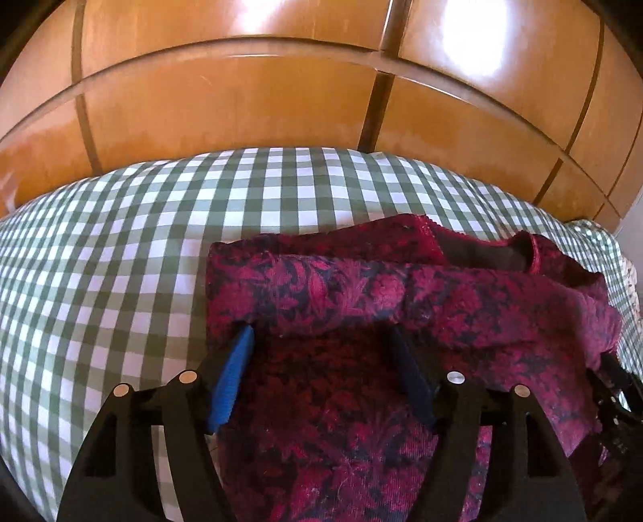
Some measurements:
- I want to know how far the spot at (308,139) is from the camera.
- The depth is 0.276 m.
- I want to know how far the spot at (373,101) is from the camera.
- The depth is 0.244 m.
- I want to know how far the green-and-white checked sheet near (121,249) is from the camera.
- The depth is 0.154 m.
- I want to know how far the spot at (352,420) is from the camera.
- The depth is 0.083 m.
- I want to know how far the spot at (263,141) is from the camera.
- The depth is 0.269 m.
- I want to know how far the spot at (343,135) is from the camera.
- The depth is 0.276 m.
